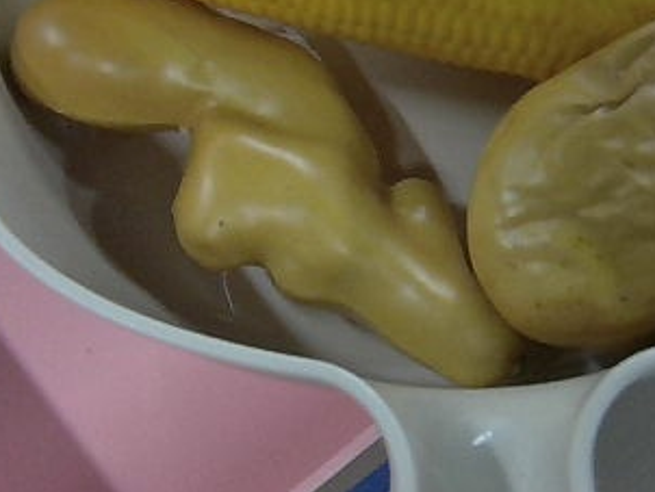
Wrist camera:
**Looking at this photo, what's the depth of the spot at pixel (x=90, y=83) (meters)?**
0.200 meters

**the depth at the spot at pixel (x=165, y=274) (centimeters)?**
20.5 centimeters

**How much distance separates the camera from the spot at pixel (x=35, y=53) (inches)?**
8.0 inches

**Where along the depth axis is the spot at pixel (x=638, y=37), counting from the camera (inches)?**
6.9 inches

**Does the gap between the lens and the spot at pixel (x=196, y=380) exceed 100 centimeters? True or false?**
False

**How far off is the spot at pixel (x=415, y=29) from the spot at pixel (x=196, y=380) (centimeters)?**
23.2 centimeters

